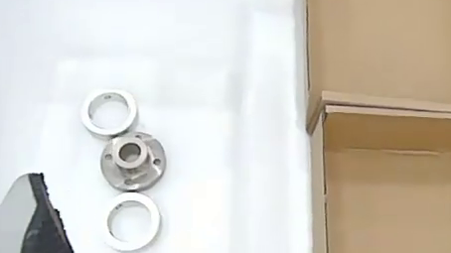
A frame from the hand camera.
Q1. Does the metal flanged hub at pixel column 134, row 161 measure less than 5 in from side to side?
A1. yes

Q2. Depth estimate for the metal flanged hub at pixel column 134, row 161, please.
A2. Roughly 42.0 cm.

